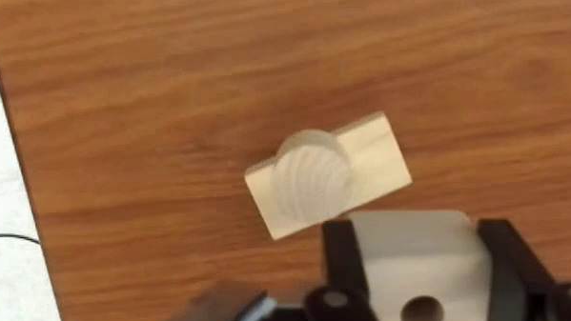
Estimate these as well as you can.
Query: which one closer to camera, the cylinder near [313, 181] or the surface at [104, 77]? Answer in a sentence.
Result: Comparing the cylinder near [313, 181] with the surface at [104, 77], the nearer to the camera is the cylinder near [313, 181].
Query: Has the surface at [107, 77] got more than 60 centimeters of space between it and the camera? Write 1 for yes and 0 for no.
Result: 0
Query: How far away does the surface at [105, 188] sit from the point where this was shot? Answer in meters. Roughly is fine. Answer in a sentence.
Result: The range from the camera to the surface at [105, 188] is 0.29 meters.
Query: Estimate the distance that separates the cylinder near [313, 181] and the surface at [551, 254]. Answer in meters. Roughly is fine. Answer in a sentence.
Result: The distance separating the cylinder near [313, 181] and the surface at [551, 254] is roughly 0.12 meters.
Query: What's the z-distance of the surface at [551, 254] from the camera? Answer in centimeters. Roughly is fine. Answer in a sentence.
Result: The distance from the camera to the surface at [551, 254] is 28 centimeters.
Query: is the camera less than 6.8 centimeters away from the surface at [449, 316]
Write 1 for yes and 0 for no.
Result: 0
